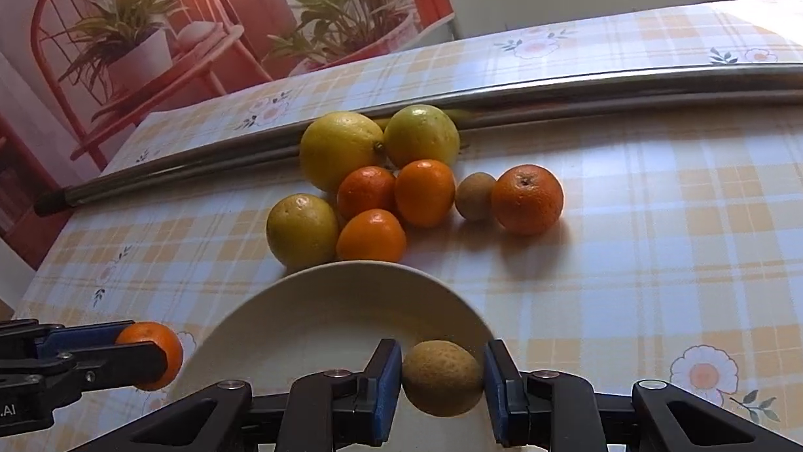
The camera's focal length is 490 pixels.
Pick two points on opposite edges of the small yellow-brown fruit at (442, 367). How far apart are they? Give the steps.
True span ≈ 2.0 cm
Endpoints: (442, 340), (442, 416)
Span in the image = 416 - 340 = 76 px
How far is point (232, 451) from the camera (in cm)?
7.2
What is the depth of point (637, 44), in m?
0.346
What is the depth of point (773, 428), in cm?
15.2
